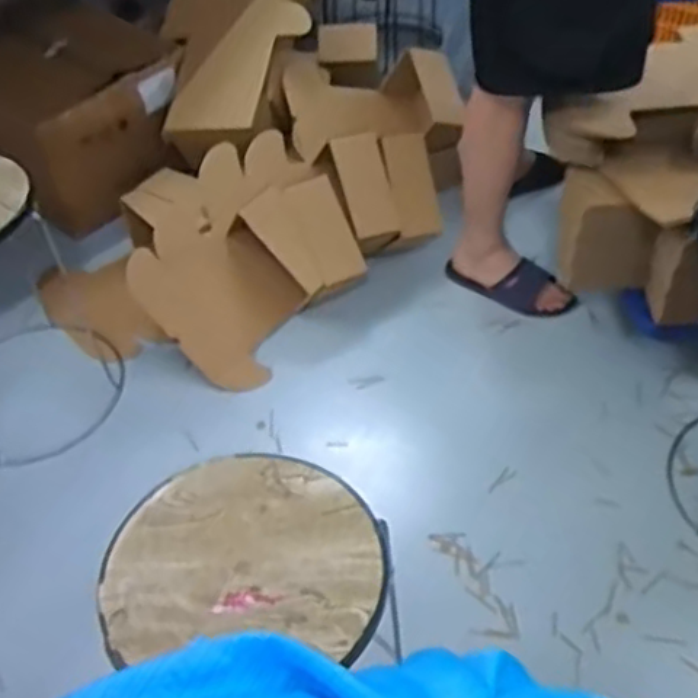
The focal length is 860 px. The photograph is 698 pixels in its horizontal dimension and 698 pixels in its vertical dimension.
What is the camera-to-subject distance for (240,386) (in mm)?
1585

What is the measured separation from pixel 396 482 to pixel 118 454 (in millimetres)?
501

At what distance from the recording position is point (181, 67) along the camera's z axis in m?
1.938

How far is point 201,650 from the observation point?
32.1 centimetres

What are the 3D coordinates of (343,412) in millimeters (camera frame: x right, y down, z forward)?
(-10, 115, 1556)

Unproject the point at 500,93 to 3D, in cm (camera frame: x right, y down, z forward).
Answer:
(25.5, -42.7, 146.4)

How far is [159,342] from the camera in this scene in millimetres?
1647

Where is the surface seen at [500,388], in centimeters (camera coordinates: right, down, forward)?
(28.2, 7.5, 159.6)

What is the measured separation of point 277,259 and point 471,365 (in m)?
0.422

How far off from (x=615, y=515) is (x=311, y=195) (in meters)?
0.781

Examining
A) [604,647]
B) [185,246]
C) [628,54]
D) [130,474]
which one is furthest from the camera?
[185,246]

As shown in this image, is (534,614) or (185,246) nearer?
(534,614)

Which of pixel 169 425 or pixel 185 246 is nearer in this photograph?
pixel 169 425

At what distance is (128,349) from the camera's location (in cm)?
164.0

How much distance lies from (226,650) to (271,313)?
135.9 cm

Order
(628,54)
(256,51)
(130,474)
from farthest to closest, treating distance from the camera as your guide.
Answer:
(256,51) → (130,474) → (628,54)

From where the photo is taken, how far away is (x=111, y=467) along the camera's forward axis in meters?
1.503

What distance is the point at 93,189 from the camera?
6.180 ft

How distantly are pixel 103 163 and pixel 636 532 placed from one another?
130.9 centimetres

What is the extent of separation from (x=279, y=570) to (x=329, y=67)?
4.672ft

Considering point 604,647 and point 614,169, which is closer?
point 604,647

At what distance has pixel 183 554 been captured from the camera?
0.873 metres

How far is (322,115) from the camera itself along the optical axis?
1923mm
